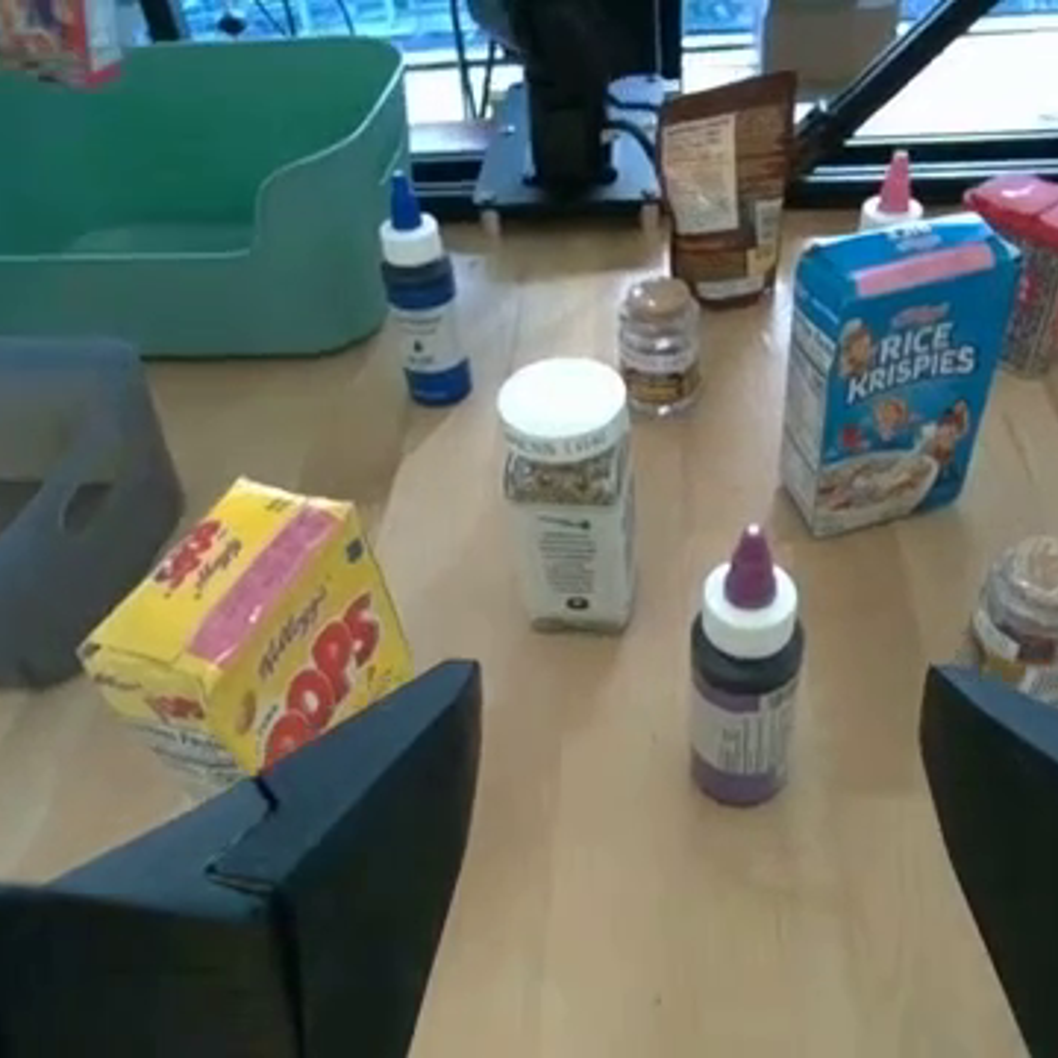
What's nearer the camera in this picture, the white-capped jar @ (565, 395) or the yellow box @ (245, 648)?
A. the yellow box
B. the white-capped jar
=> A
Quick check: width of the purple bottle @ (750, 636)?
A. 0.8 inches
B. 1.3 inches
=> B
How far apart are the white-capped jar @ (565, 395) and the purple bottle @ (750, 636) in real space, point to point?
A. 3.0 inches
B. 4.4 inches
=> B
